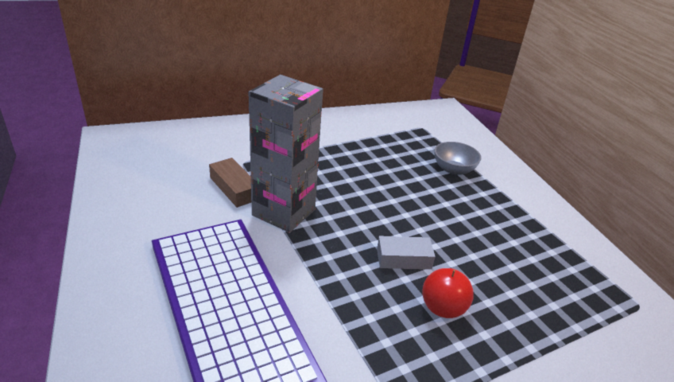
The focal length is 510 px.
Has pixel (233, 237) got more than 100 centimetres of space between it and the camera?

no

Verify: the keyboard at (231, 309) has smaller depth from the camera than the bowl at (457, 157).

yes

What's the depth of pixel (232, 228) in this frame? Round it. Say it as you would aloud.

seventy-four centimetres

